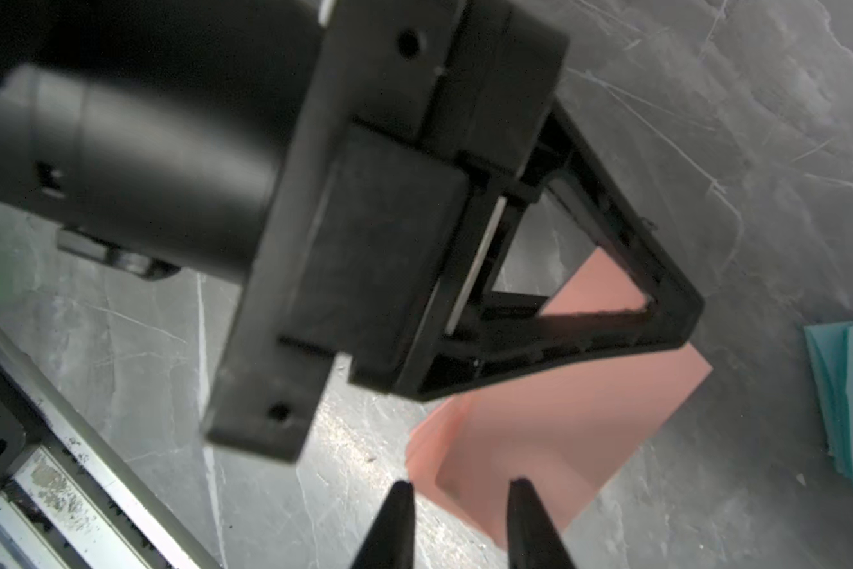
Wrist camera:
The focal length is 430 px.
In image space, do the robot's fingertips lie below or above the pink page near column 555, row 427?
below

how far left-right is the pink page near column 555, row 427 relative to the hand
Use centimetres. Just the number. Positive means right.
2.8

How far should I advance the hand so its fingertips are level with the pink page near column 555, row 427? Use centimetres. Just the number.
2.2

